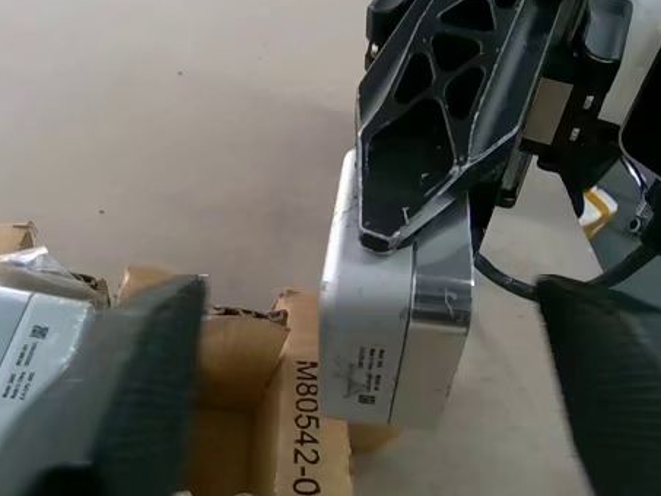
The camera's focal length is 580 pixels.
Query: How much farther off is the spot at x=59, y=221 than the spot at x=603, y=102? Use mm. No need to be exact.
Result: 66 millimeters.
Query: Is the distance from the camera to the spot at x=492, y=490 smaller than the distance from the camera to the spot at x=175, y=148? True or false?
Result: True.
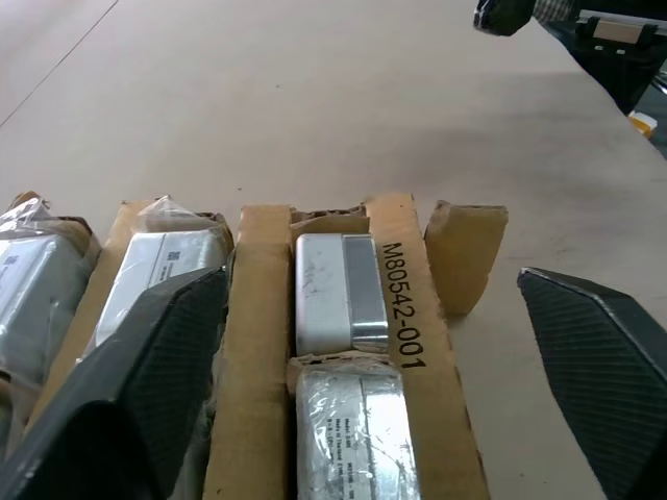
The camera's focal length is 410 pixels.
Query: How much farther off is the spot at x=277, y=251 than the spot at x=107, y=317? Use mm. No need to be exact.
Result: 23 millimeters.
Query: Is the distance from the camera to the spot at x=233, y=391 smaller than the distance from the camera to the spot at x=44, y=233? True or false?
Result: True.
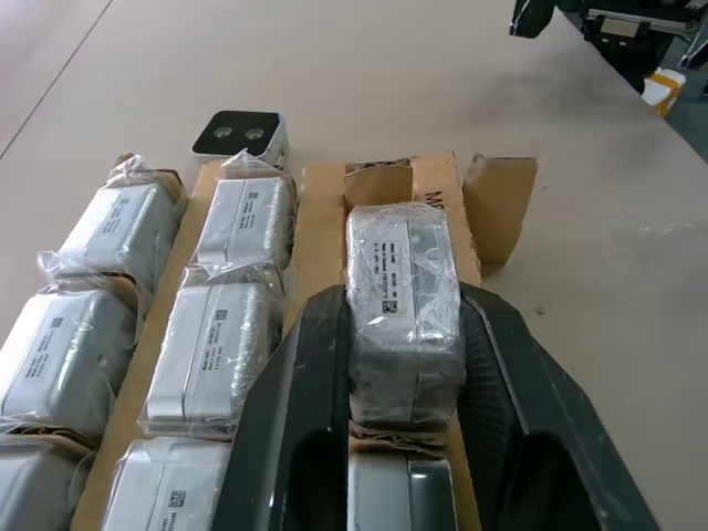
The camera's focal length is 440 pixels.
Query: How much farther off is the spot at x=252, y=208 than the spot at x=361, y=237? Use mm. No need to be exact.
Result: 50 millimeters.
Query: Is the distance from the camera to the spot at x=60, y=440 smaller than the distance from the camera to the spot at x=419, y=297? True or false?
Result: False.
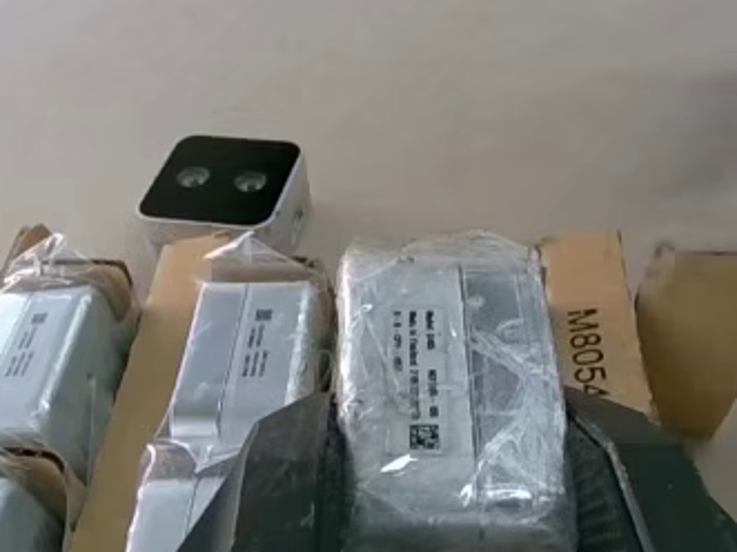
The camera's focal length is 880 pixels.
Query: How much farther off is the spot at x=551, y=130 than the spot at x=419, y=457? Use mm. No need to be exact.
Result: 202 millimeters.
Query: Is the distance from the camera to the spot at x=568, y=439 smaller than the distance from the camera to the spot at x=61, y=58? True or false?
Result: True.
